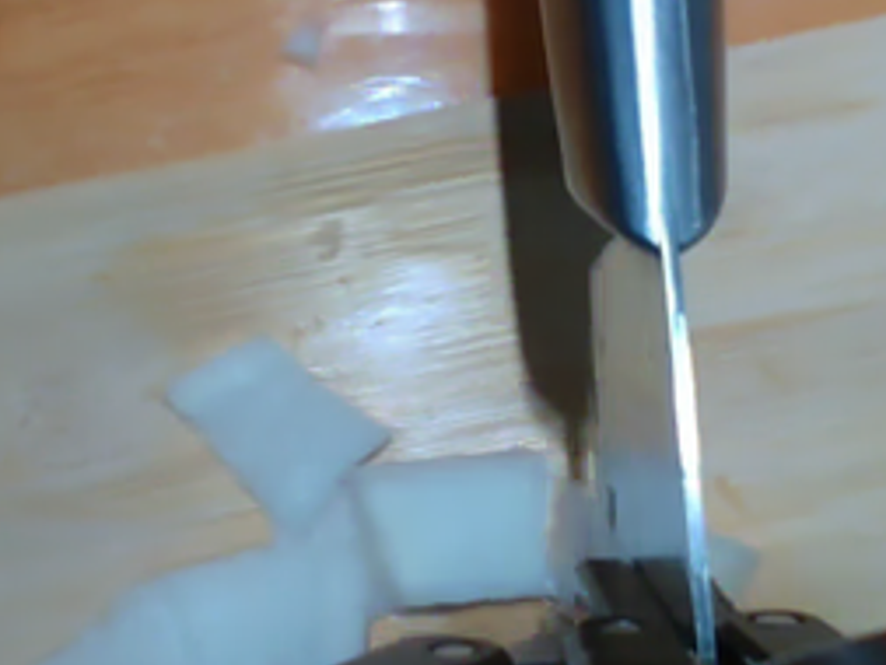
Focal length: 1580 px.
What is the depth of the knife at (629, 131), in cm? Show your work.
Real size ≈ 1.8 cm
Edge pixels: (561, 135), (719, 127)
Size in the image = sqrt((719 - 561)^2 + (135 - 127)^2) = 158 px
Distance from the camera = focal length * real size / size in the image = 1580 * 1.8 / 158 = 18.0 cm
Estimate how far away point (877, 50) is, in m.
0.311
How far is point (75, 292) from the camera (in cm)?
31.1
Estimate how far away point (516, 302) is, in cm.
31.0
